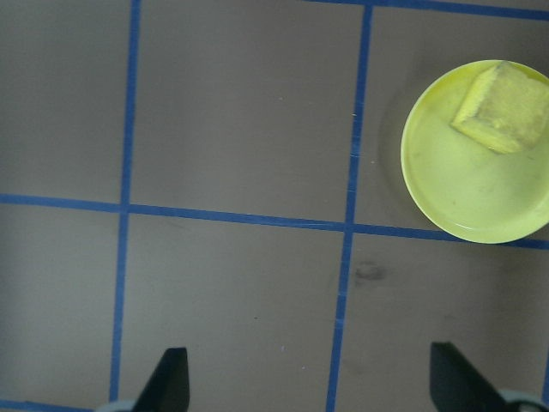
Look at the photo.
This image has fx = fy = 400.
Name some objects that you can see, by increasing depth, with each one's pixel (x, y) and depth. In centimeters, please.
yellow sponge: [505, 110], 39.6 cm
yellow plate: [472, 191], 42.2 cm

